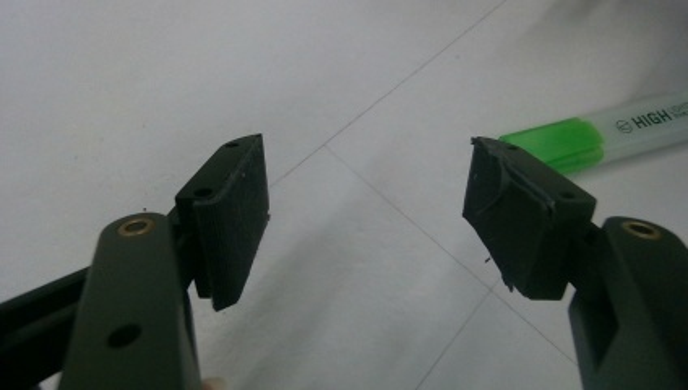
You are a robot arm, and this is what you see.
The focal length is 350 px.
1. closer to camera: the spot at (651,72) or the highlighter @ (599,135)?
The nearer one is the highlighter @ (599,135).
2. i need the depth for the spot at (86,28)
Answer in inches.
That's 7.2 in.
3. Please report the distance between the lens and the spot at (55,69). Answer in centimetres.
Estimated at 17.1 cm.
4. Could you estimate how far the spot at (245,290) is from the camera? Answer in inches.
Estimated at 5.1 in.
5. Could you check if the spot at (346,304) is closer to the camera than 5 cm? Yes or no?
no
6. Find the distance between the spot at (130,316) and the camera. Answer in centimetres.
About 5.4 cm.
